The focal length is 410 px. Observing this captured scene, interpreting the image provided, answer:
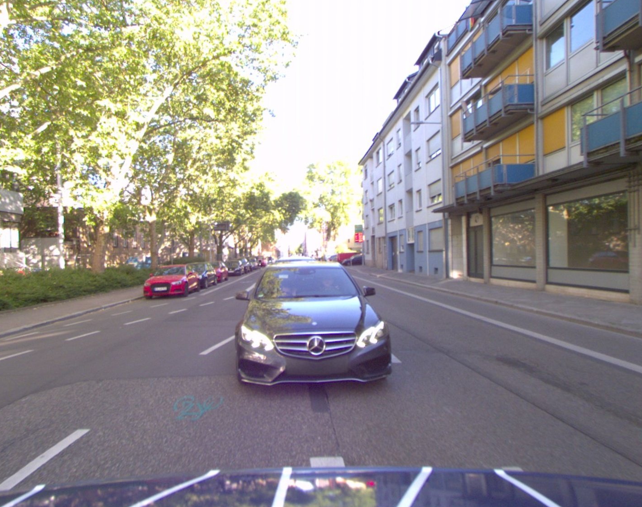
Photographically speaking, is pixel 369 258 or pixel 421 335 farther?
pixel 369 258

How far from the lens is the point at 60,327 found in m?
10.9

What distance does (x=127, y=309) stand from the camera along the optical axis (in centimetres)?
1454

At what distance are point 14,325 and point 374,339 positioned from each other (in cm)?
1079

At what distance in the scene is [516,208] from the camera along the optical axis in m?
16.8

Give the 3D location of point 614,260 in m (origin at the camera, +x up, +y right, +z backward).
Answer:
(-0.34, 12.73, -19.23)

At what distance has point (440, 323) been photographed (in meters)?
10.3

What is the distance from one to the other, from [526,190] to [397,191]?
2007 centimetres

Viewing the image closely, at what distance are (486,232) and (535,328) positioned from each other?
392 inches

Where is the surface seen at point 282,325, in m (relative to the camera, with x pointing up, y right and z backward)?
(-0.86, -0.47, -4.87)

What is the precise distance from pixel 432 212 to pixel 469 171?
5.40m

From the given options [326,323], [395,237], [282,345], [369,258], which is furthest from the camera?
[369,258]

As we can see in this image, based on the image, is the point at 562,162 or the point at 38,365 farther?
the point at 562,162

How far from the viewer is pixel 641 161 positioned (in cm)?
1004

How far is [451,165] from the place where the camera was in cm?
2296

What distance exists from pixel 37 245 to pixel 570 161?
4518 cm

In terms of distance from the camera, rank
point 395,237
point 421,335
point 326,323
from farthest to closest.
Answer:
point 395,237 > point 421,335 > point 326,323

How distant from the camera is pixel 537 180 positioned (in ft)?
44.2

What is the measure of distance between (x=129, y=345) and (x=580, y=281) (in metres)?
12.9

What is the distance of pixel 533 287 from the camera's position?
15.6m

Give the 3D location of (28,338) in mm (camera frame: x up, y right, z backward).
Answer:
(-2040, -7053, -9299)

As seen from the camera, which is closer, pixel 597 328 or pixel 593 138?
pixel 597 328

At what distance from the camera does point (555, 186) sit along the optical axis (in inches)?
544
